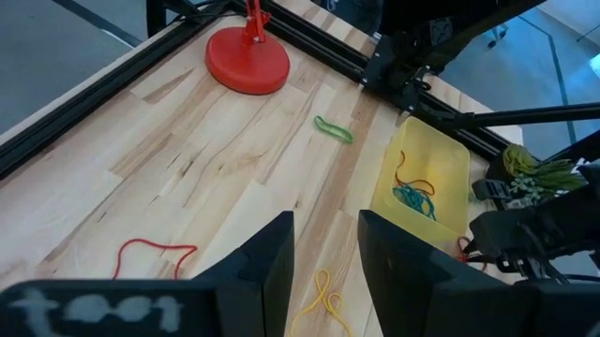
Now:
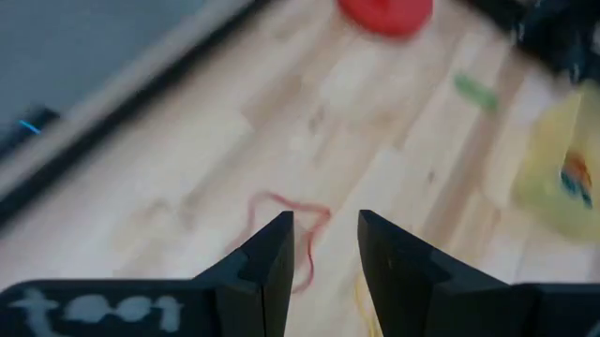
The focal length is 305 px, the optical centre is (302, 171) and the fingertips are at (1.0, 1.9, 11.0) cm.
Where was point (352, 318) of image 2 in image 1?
out of view
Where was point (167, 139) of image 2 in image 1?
[30, 200]
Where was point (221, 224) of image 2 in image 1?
[86, 274]
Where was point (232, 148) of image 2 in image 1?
[102, 201]
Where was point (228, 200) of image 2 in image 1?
[94, 252]
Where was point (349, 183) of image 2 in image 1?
[218, 220]
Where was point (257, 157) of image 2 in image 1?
[126, 207]
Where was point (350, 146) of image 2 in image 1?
[219, 187]
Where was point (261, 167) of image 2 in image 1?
[130, 216]
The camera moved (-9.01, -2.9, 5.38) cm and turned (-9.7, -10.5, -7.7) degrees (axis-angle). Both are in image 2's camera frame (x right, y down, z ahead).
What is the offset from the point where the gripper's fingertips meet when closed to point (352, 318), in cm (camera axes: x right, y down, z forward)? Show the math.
Match in image 1: out of view, so can't triangulate
Estimated depth ≈ 30.1 cm
Right of the camera ≈ 5.0 cm
Down from the camera ≈ 14.7 cm
Offset = (right, down, depth) - fingertips = (5.0, 14.7, 30.1) - (1.0, 1.9, 11.0) = (4.0, 12.8, 19.1) cm
Would closing now pinch that exact spot? no
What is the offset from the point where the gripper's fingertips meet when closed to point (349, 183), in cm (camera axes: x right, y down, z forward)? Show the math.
Match in image 1: (218, 220)
Lens distortion: small
With the camera's turn undone = (218, 220) rotated by (9.7, 10.5, 7.7) degrees = (274, 160)
Parallax in x = 274 - 349 = -75 px
Pixels from centre = 274 - 302 = -28 px
Depth = (focal length × move right - pixels from centre × move ahead) / parallax = (305 × (-9.01) - (-28) × 5.38) / (-75) = (-2748.05 - (-150.64)) / (-75) = -2597.41 / (-75) = 34.6 cm
Right of the camera = (x - centre x) × depth / focal length = (349 - 302) × 34.6 / 305 = 5.3 cm
Down from the camera = (y - centre y) × depth / focal length = (183 - 171) × 34.6 / 305 = 1.4 cm
Offset = (right, down, depth) - fingertips = (5.3, 1.4, 34.6) - (1.0, 1.9, 11.0) = (4.3, -0.5, 23.6) cm
Would closing now pinch that exact spot? no
